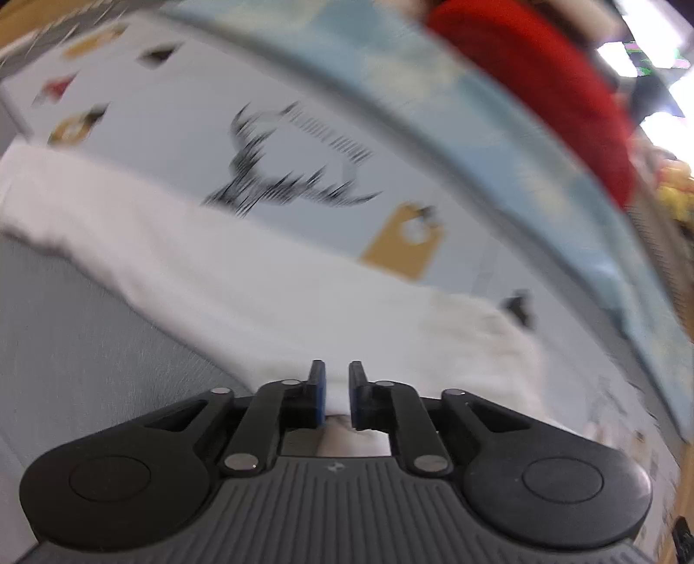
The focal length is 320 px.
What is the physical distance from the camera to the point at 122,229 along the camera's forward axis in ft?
0.758

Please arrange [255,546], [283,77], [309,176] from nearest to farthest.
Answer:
[255,546] < [309,176] < [283,77]

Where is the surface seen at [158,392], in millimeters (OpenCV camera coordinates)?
(-131, 73, 199)

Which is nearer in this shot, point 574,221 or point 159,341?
point 159,341

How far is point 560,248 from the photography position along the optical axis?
17.10 inches

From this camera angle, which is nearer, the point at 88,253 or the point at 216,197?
the point at 88,253

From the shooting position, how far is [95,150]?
24.5cm

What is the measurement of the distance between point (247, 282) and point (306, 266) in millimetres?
53

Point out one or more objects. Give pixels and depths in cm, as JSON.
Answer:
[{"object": "pale printed sheet", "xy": [174, 109], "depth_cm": 29.6}, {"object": "white garment", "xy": [217, 278], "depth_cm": 24.7}]

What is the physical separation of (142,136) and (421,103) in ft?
1.269

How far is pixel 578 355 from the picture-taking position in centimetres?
36.6

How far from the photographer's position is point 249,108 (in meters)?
0.330

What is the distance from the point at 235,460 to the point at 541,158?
0.639 m

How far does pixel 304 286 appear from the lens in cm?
27.0

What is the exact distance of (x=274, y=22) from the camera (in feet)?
1.345

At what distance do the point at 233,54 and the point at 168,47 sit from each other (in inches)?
4.39

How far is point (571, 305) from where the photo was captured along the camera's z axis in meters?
0.400

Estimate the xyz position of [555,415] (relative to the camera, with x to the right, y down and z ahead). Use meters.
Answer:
(0.268, 0.154, 0.312)
